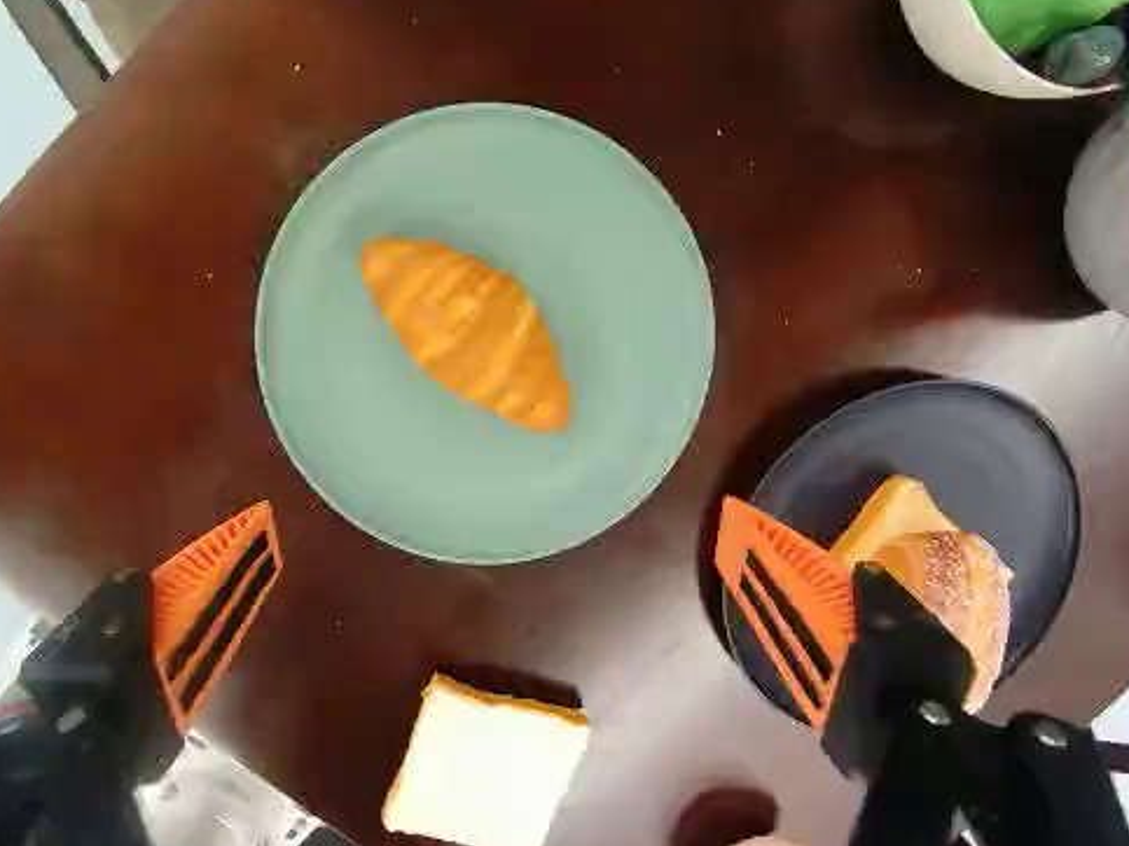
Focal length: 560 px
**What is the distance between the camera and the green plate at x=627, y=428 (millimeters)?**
341

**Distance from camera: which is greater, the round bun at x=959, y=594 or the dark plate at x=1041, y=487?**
dark plate

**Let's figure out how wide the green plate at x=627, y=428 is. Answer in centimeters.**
26.1

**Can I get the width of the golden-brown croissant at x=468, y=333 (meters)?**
0.066

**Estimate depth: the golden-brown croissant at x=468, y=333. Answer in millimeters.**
284

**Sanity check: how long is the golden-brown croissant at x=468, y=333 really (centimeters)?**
14.1

